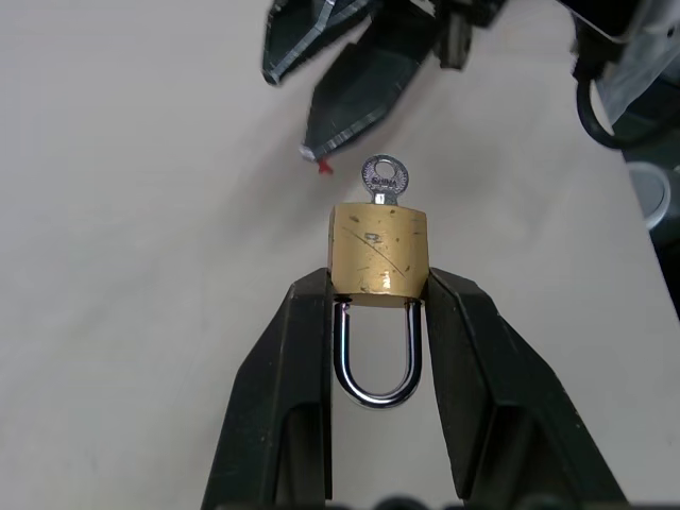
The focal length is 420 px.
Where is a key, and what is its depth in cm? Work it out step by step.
Position in the image: (383, 176)
Opposite edges: (362, 179), (408, 179)
Size in the image = 408 - 362 = 46 px
Physical size: about 1.2 cm
Depth = focal length * physical size / size in the image = 420 * 1.2 / 46 = 11.0 cm
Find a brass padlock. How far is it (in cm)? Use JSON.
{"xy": [378, 249], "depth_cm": 9.4}
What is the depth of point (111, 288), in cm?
16.9
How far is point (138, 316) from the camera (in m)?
0.17
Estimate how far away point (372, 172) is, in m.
0.10
